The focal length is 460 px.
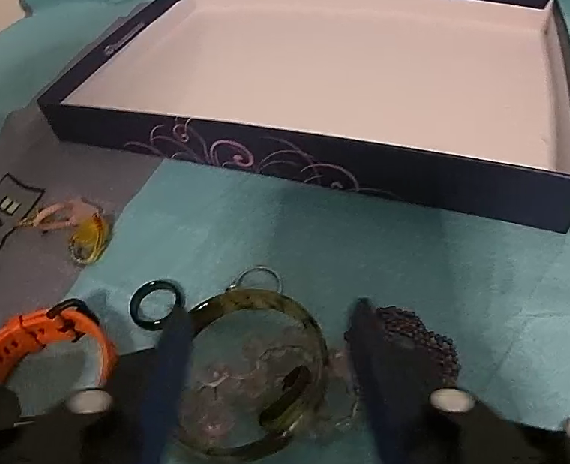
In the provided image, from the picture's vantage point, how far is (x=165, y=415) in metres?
0.085

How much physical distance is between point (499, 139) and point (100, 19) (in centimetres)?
40.5

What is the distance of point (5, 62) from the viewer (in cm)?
39.4

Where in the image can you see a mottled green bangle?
[257, 373]

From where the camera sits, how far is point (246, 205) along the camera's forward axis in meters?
0.208

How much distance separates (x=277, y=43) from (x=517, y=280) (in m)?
0.223

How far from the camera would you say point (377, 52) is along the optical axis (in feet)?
0.891

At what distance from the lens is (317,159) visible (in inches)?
7.60

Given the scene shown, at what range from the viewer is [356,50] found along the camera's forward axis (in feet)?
0.905

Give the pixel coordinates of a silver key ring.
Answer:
(261, 278)

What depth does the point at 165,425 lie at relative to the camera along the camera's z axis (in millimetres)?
83

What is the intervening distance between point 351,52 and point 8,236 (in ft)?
0.768

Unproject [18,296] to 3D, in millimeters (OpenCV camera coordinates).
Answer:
(-127, 33, 192)

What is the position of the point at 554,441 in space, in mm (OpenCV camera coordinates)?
(50, 39, 68)

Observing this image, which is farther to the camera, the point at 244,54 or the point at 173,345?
the point at 244,54

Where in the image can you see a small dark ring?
(154, 303)

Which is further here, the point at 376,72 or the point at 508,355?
the point at 376,72

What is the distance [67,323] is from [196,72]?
192mm

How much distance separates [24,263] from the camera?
0.205 meters

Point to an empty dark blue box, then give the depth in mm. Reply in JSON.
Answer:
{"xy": [338, 164], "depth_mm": 190}
